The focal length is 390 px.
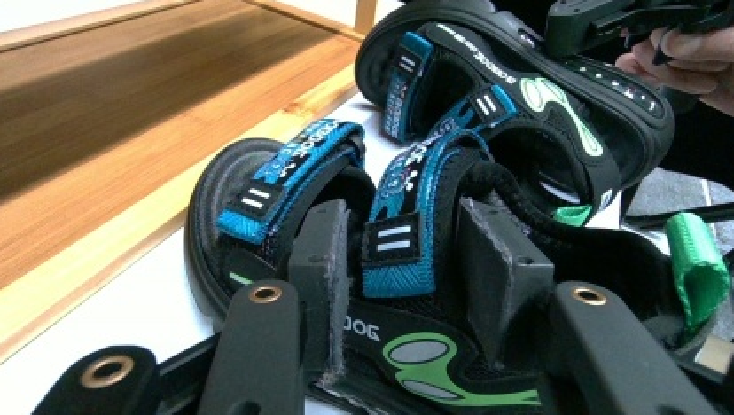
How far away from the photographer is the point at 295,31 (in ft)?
1.164

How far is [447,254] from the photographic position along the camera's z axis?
9.1cm

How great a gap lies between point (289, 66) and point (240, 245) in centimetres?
22.9

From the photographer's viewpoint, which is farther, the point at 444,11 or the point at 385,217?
the point at 444,11

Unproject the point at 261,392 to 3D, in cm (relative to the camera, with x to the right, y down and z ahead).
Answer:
(-1.3, 2.3, 4.8)

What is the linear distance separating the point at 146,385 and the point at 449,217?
6.8 centimetres

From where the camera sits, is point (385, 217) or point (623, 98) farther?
point (623, 98)

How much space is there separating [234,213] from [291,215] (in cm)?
1.7

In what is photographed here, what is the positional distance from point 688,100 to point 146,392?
1.068 ft

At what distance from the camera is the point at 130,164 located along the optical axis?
201 millimetres

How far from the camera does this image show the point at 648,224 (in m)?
1.174

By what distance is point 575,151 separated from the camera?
18.1 centimetres

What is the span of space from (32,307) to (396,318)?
5.35 inches

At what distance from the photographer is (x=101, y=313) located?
14.8 cm

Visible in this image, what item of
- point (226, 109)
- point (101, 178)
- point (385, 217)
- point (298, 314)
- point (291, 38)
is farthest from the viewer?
point (291, 38)

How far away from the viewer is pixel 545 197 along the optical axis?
20.1 centimetres

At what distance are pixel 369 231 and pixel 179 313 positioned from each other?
10.3cm

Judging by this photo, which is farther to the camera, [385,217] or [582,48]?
[582,48]

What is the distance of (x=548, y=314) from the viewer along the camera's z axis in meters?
0.068

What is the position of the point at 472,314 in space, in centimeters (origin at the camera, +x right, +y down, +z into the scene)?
(2.3, 2.4, 8.5)

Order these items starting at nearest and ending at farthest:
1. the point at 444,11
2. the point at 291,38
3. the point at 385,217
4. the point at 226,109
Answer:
the point at 385,217, the point at 444,11, the point at 226,109, the point at 291,38

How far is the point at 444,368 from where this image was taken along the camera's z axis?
9.1 cm

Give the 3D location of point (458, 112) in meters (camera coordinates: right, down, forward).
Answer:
(0.045, -0.047, 0.191)
